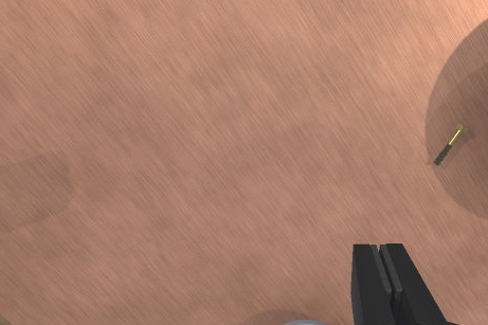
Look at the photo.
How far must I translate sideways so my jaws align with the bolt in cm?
right: 10.5
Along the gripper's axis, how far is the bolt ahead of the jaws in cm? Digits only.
18.8
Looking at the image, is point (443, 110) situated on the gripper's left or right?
right
